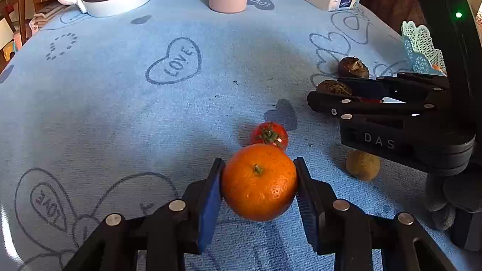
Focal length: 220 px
object width the mandarin at pixel [259, 181] = 3.6 cm
camera-nearest of the mandarin at pixel [259, 181] and the tomato at pixel [268, 135] = the mandarin
